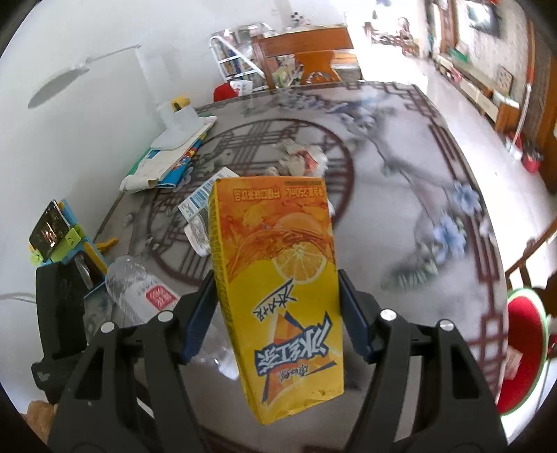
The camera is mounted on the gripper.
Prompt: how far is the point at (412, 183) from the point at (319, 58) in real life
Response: approximately 56.9 cm

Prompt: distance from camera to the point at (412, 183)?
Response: approximately 28.2 cm

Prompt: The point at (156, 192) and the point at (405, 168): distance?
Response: approximately 53.1 cm

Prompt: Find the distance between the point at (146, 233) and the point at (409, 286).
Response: approximately 45.7 cm

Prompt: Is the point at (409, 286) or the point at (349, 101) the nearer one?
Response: the point at (409, 286)

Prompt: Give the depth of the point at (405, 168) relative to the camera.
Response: approximately 30.2 cm

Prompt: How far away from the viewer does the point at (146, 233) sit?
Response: approximately 38.1 cm

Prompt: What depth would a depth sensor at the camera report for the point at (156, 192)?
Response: approximately 46.2 cm

